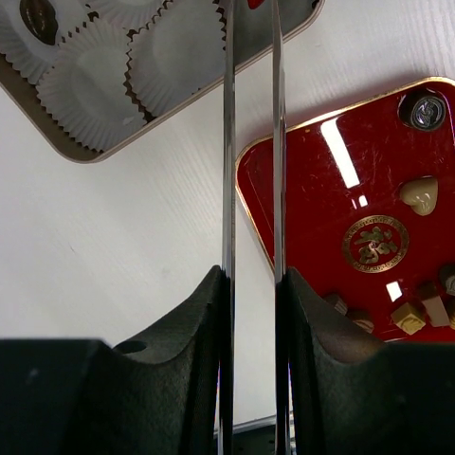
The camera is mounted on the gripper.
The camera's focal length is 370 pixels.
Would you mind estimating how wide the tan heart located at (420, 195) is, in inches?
approx. 1.1 inches
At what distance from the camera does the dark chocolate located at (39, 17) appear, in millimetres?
approx. 232 millimetres
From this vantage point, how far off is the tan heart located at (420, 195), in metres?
approx. 0.276 metres
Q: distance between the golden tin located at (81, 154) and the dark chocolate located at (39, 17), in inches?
approx. 3.5 inches
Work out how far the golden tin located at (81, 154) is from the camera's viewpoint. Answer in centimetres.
approx. 23.4 centimetres
